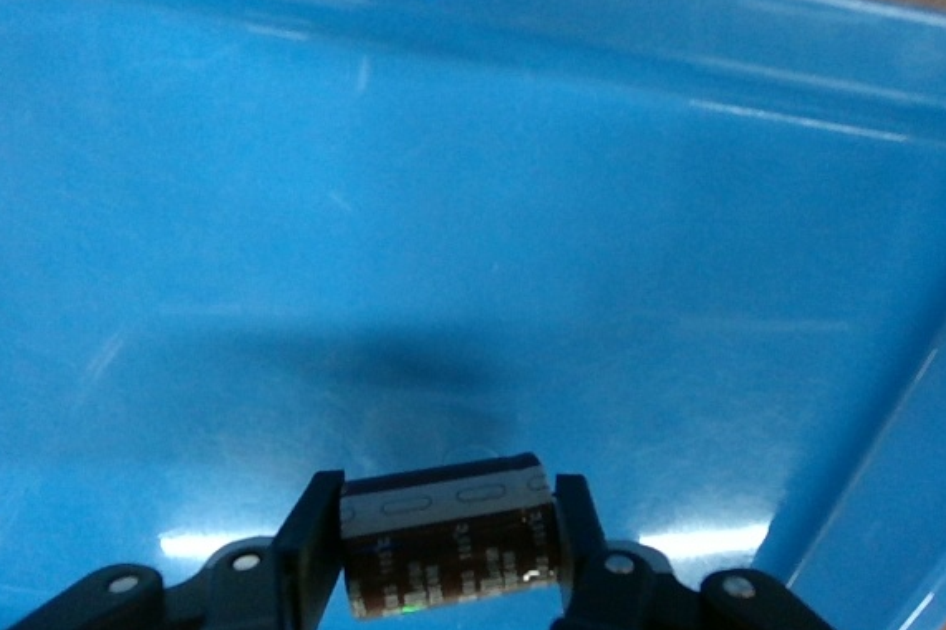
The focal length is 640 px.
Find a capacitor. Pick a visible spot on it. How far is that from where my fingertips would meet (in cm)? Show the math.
Where the fingertips would meet: pixel (448, 528), depth ≈ 16.4 cm
Capacitor: pixel (468, 531), depth ≈ 13.2 cm
Ahead = object depth − fingertip depth = 13.2 − 16.4 = -3.2 cm
Right of the fingertips ≈ 0.6 cm
Down from the fingertips ≈ -1.2 cm
Straight-line distance = √(ahead² + right² + down²) = √((-3.2)² + 0.6² + (-1.2)²) = 3.5 cm
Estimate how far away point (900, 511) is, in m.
0.180
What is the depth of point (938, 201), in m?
0.149
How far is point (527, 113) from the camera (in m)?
0.134
